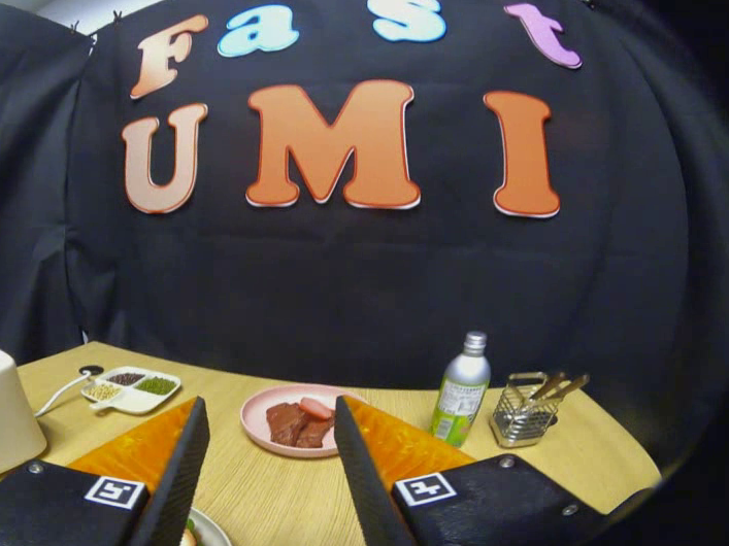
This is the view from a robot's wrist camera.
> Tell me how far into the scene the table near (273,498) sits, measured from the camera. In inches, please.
10.7 inches from the camera.
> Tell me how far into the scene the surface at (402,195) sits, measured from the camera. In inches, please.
24.4 inches from the camera.
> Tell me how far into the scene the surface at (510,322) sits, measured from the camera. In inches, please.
24.4 inches from the camera.
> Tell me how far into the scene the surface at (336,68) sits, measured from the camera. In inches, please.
23.8 inches from the camera.
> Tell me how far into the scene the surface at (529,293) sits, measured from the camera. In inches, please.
24.2 inches from the camera.
